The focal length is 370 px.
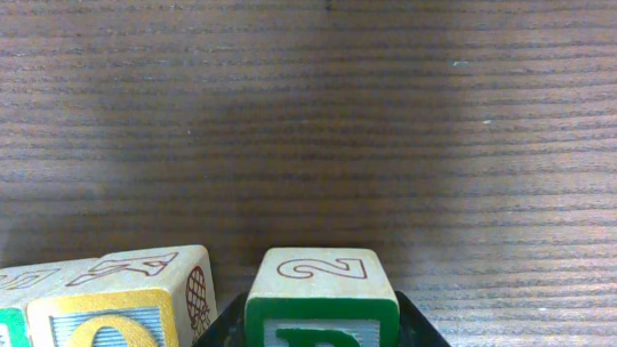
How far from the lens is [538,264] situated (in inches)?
4.16

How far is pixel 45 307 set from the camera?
0.07m

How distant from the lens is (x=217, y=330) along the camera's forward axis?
7.4 cm

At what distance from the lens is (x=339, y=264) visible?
0.09m

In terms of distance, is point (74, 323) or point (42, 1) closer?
point (74, 323)

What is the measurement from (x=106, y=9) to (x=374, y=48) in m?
0.07

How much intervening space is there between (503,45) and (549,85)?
0.056 feet

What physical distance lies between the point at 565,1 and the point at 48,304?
142 mm

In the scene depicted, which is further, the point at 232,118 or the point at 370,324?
the point at 232,118

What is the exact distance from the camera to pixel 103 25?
0.10 m

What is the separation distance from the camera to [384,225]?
104mm

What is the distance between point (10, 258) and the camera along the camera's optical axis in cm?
10.4

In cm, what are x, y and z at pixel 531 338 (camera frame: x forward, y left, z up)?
(10.8, -6.7, -5.0)

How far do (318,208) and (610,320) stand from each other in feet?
0.31

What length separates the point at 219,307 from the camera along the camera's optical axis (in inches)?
4.17

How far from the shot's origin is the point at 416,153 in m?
0.10

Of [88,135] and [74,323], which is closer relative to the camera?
[74,323]

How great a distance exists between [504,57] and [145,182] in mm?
103

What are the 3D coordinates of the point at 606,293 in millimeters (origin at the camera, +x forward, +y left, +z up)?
(107, -89, -36)

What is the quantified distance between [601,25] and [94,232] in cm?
15.0

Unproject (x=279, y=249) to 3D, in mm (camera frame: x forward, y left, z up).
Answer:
(100, 8, -21)
